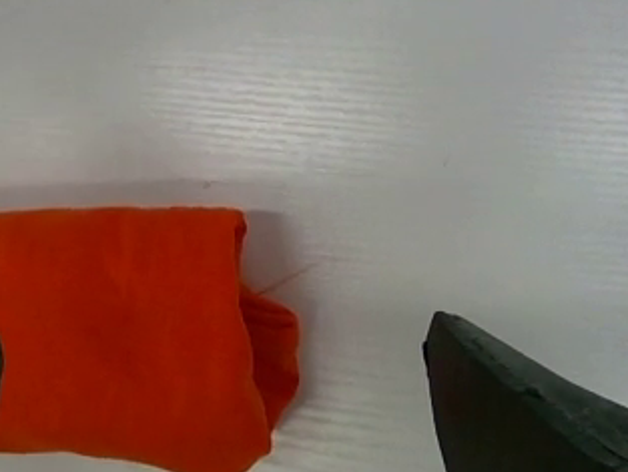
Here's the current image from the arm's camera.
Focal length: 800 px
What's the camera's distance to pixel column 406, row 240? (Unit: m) 0.281 m
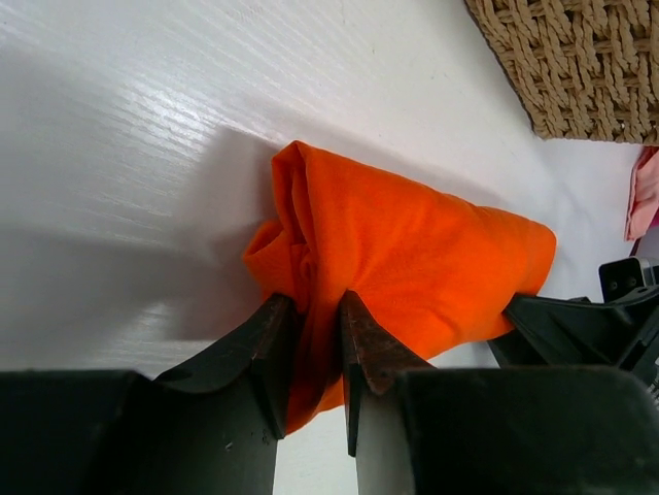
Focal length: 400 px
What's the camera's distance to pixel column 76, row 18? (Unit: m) 0.106 m
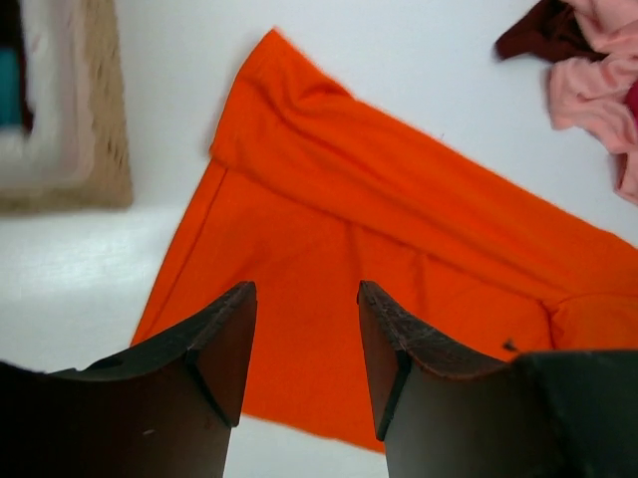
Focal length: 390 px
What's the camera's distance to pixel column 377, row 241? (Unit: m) 0.364 m
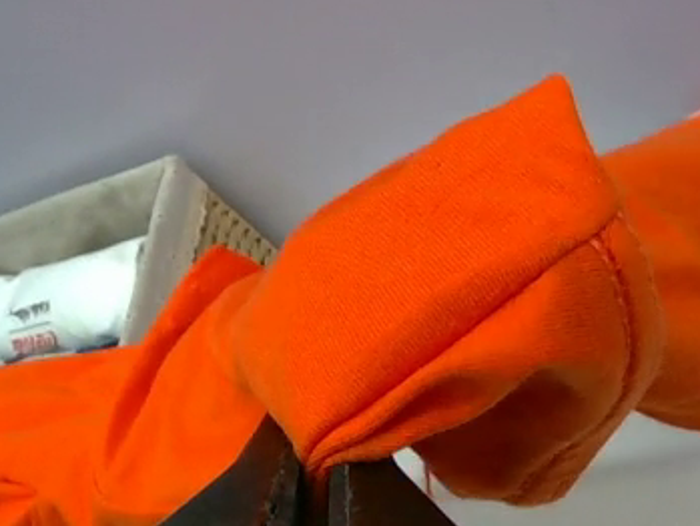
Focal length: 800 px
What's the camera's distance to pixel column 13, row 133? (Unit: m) 0.700 m
